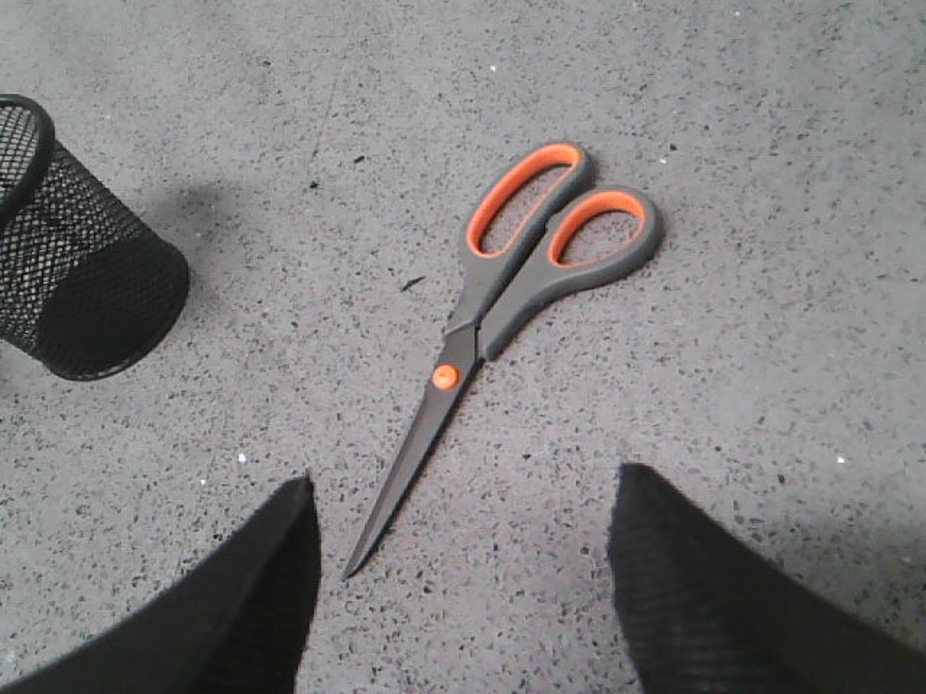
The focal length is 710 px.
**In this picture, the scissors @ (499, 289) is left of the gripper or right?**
right

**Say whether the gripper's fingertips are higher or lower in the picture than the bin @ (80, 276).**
lower

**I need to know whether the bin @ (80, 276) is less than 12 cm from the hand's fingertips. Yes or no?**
no

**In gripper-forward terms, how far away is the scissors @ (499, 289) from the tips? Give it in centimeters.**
approximately 17.8 cm

